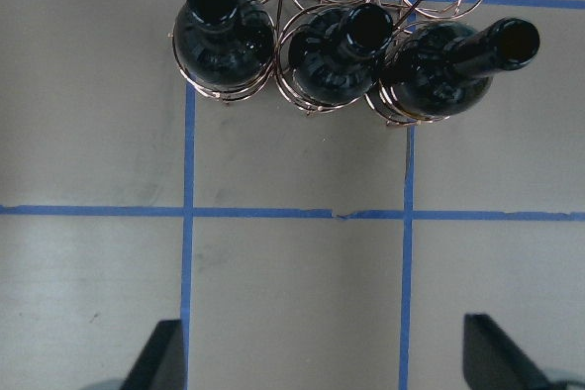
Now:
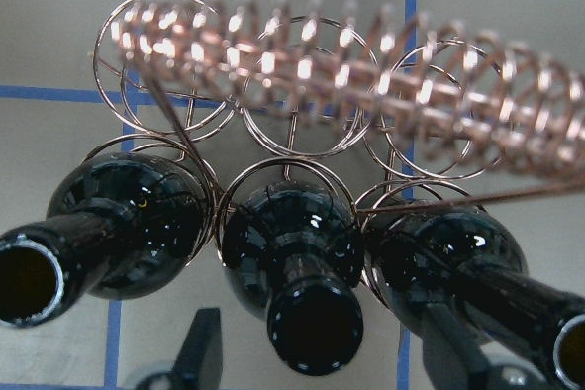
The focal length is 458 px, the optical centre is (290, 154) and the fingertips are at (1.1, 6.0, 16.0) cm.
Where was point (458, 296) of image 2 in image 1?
[448, 66]
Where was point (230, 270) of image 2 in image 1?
[295, 70]
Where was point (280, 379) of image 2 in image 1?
[316, 199]
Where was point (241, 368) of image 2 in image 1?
[286, 193]
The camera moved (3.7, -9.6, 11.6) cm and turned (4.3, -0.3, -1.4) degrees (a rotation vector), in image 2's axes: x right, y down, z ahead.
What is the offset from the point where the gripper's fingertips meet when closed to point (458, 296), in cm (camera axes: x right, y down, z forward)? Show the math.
In image 1: (448, 66)
Lens distortion: small
Without the rotation = (448, 66) rotated by (-4.3, 0.3, 1.4) degrees = (451, 105)
Parallax in y = 105 − 296 = -191 px
Pixels from centre = 105 − 154 = -49 px
Depth = (focal length × move down − pixels from centre × move ahead) ÷ parallax = (458 × (-9.6) − (-49) × 11.6) ÷ (-191) = (-4396.8 − (-568.4)) ÷ (-191) = -3828.4 ÷ (-191) = 20.0 cm
Right of the camera = (x − centre x) × depth ÷ focal length = (458 − 290) × 20.0 ÷ 458 = 7.3 cm
Down from the camera = (y − centre y) × depth ÷ focal length = (296 − 154) × 20.0 ÷ 458 = 6.2 cm
Offset = (right, down, depth) − fingertips = (7.3, 6.2, 20.0) − (1.1, 6.0, 16.0) = (6.2, 0.2, 4.0) cm
Between the fingers? no
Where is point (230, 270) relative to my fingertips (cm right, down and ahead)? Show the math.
In image 1: (295, 70)
Lens distortion: small
Without the rotation = (295, 70) rotated by (-4.3, 0.3, 1.4) degrees = (299, 105)
Parallax in y = 105 − 270 = -165 px
Pixels from centre = 105 − 154 = -49 px
Depth = (focal length × move down − pixels from centre × move ahead) ÷ parallax = (458 × (-9.6) − (-49) × 11.6) ÷ (-165) = (-4396.8 − (-568.4)) ÷ (-165) = -3828.4 ÷ (-165) = 23.2 cm
Right of the camera = (x − centre x) × depth ÷ focal length = (230 − 290) × 23.2 ÷ 458 = -3.0 cm
Down from the camera = (y − centre y) × depth ÷ focal length = (270 − 154) × 23.2 ÷ 458 = 5.9 cm
Offset = (right, down, depth) − fingertips = (-3.0, 5.9, 23.2) − (1.1, 6.0, 16.0) = (-4.1, -0.1, 7.2) cm
Between the fingers? no
